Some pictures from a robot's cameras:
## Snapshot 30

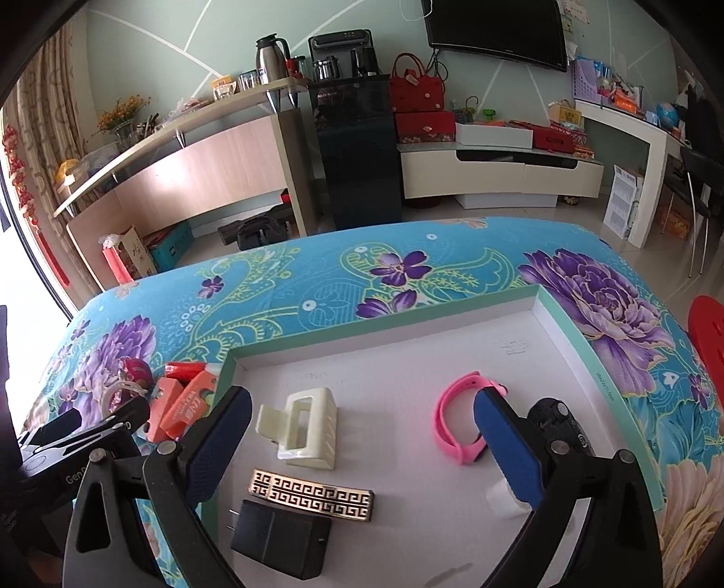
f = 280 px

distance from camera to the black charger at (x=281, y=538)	4.3 inches.
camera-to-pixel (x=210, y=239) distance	59.4 inches.
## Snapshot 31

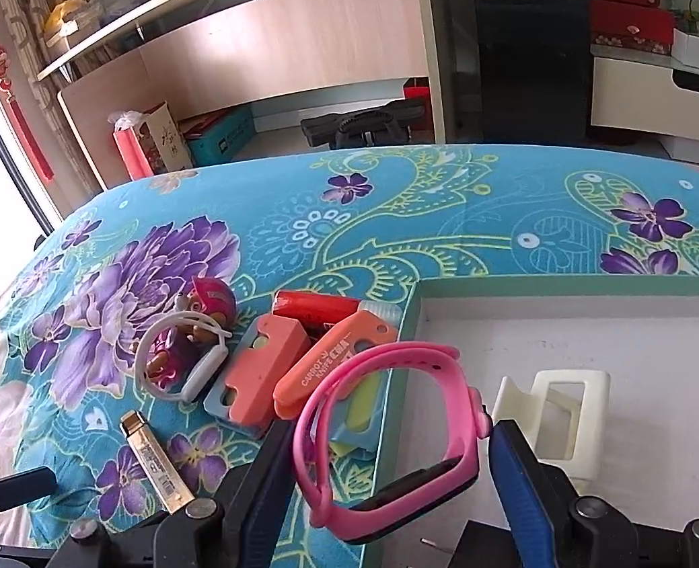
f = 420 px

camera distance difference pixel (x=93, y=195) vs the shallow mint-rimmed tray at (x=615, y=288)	47.5 inches.
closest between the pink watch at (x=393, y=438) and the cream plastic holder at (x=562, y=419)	The cream plastic holder.
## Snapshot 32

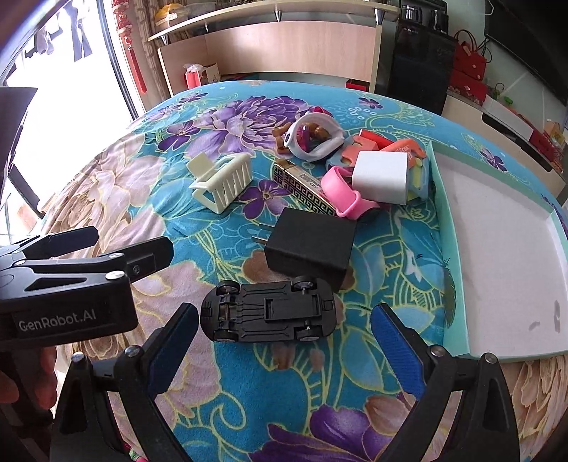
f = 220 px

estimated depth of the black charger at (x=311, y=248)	5.0 inches.
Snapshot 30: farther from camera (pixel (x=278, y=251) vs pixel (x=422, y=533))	Pixel (x=278, y=251).
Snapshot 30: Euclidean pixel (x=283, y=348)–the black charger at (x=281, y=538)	6.0 inches.
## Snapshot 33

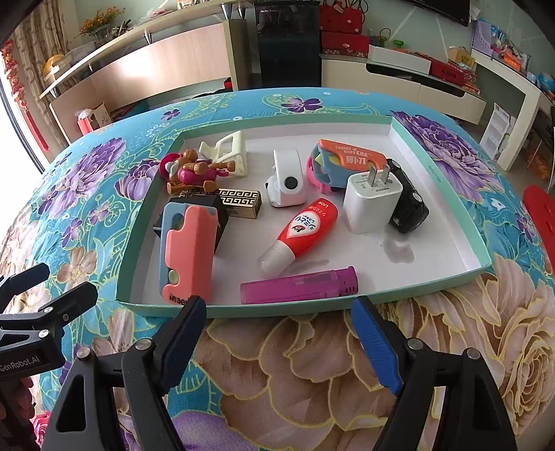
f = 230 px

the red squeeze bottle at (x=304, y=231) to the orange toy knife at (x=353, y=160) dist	3.0 inches.
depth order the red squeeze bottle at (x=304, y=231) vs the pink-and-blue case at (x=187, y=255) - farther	The red squeeze bottle.
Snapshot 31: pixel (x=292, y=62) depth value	52.2 inches.
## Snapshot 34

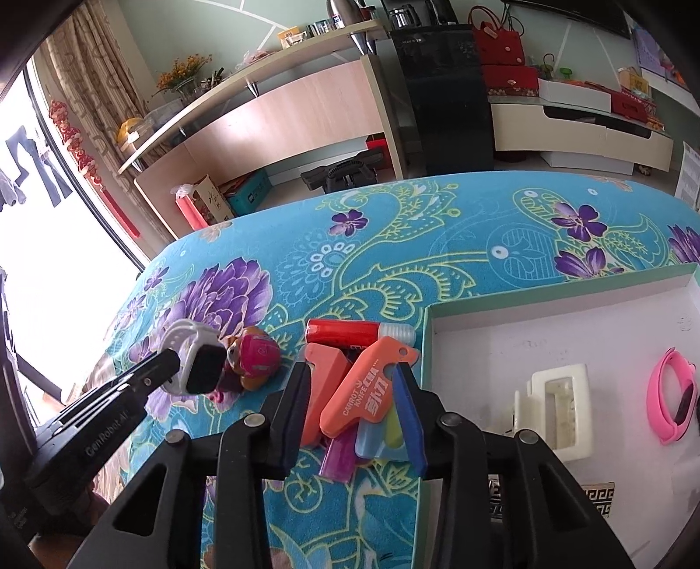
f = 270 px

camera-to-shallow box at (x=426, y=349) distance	5.8 inches.
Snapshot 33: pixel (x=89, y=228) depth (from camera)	8.3 inches.
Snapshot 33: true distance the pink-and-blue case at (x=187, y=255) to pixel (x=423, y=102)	64.3 inches.
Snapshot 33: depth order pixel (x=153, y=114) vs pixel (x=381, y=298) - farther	Pixel (x=153, y=114).
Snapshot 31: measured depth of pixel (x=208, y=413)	8.0 inches.
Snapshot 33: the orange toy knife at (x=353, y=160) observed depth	6.9 inches.
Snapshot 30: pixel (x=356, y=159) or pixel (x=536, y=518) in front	Pixel (x=536, y=518).
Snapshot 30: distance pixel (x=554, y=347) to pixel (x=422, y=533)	7.3 inches.
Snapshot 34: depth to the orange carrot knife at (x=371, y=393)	5.5 inches.
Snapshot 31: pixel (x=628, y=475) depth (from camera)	5.3 inches.
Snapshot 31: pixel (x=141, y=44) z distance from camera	55.1 inches.
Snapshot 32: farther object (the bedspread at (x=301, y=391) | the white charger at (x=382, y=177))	The white charger.
